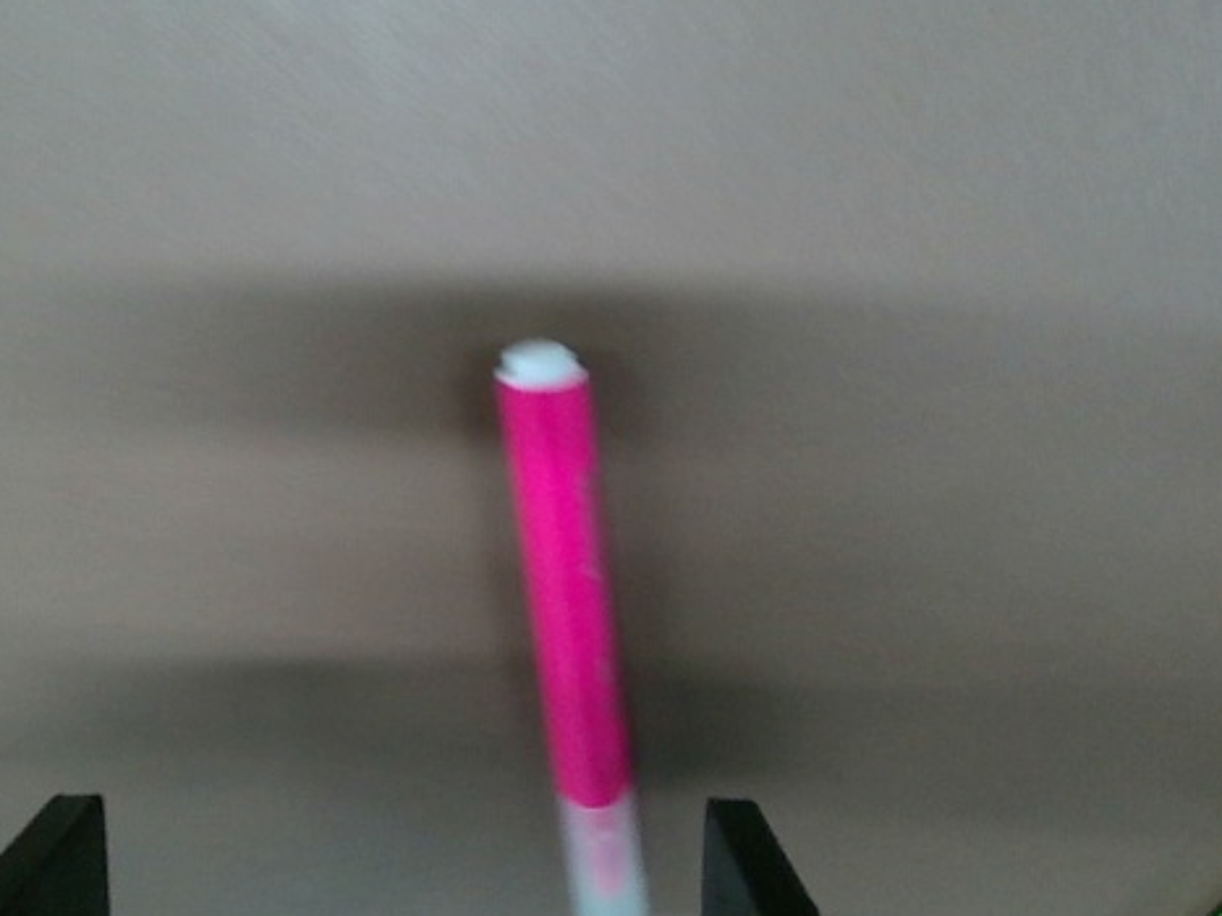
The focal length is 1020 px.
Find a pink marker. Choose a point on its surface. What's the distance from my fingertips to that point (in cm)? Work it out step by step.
Where the fingertips would meet: at (407, 821), depth ~ 16.4 cm
Pink marker: at (542, 375), depth ~ 19.0 cm
Ahead = object depth - fingertip depth = 19.0 - 16.4 = 2.6 cm
Right of the fingertips ~ 2.4 cm
Down from the fingertips ~ -7.4 cm
Distance = sqrt(ahead**2 + right**2 + down**2) = sqrt(2.6**2 + 2.4**2 + (-7.4)**2) = 8.2 cm
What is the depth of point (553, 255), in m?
0.192
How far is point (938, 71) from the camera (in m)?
0.182
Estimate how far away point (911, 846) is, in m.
0.227
